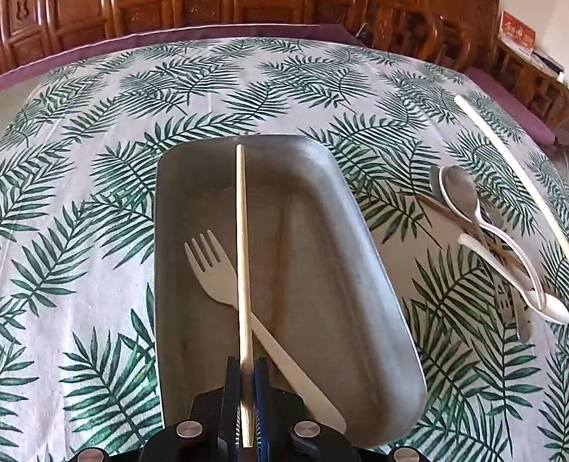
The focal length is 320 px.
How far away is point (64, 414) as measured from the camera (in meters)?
0.136

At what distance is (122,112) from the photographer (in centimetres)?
34.1

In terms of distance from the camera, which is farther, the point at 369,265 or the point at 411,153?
the point at 411,153

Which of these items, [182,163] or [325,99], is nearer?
[182,163]

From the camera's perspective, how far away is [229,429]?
7.2 cm

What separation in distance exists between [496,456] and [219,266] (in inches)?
9.79

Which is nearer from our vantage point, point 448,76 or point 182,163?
point 182,163

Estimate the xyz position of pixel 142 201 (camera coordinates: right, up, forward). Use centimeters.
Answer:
(-11.7, 2.8, 24.9)

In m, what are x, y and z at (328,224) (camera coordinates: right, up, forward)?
(0.035, 0.006, 0.250)

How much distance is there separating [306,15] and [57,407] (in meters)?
1.358

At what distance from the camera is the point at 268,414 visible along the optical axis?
3.06 inches

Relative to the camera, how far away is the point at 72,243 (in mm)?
215

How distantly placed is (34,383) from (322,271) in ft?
0.713

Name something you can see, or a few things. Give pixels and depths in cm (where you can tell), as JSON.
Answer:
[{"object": "leaf-print cloth", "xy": [41, 246], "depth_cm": 20.8}, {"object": "wooden chopstick", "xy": [240, 246]}, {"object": "grey metal tray", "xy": [316, 225], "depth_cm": 25.2}, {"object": "white fork", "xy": [214, 272], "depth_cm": 20.2}]

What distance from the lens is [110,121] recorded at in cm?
32.8

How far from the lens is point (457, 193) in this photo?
291 millimetres

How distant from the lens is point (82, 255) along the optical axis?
0.685 feet

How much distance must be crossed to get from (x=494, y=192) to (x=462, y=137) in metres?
0.116
